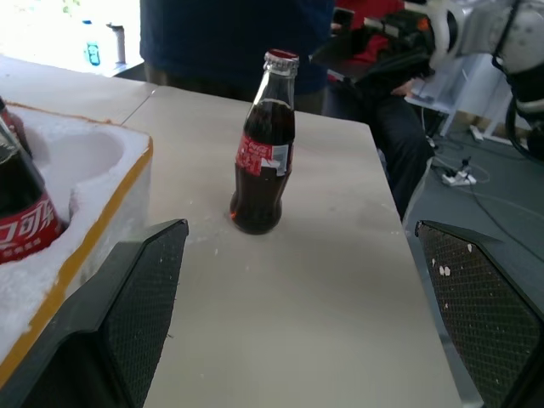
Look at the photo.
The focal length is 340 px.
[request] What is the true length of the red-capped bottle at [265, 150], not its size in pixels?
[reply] Probably 17.1 cm.
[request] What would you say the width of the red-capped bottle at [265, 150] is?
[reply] The red-capped bottle at [265, 150]: about 4.7 cm.
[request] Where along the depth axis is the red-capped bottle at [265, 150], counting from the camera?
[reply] Approximately 29.8 cm.
